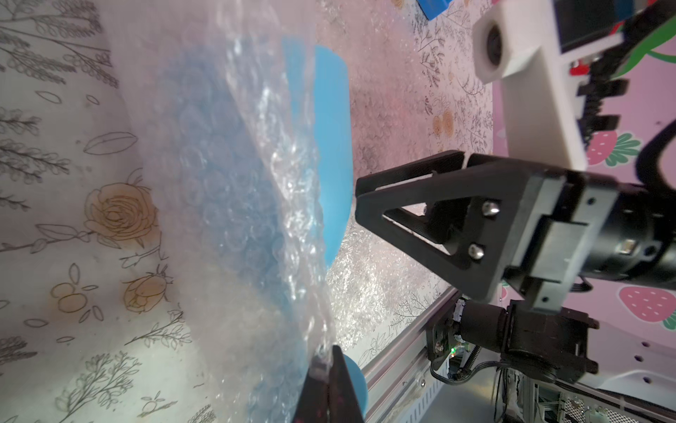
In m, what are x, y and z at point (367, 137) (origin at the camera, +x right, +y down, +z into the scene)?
(0.036, -0.074, 0.233)

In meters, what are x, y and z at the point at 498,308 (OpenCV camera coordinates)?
(0.247, 0.127, 0.348)

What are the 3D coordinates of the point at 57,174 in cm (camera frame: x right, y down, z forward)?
(-11.6, -1.7, 10.0)

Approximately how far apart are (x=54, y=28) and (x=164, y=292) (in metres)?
0.118

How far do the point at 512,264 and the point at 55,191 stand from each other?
204mm

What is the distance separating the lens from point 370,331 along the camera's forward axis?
0.816ft

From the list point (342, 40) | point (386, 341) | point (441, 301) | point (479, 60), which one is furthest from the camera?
point (441, 301)

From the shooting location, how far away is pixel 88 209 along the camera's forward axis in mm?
106

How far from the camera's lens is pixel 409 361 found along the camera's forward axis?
30.4 centimetres

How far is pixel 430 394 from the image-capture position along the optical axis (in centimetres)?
34.8

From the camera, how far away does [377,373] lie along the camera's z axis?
0.845 feet

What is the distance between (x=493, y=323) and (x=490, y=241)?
1.014 feet

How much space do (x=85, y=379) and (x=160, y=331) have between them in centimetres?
3.1

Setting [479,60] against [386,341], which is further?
[386,341]

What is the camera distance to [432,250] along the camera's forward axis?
0.126 metres

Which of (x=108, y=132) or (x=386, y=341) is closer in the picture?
(x=108, y=132)

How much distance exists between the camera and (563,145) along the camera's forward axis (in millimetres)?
106

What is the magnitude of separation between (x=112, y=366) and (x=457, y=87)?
1.563ft

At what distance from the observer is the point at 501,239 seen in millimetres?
107

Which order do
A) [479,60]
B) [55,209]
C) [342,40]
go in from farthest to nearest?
[342,40]
[479,60]
[55,209]

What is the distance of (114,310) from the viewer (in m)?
0.114

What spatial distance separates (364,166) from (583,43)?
154mm

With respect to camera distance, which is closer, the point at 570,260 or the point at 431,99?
the point at 570,260
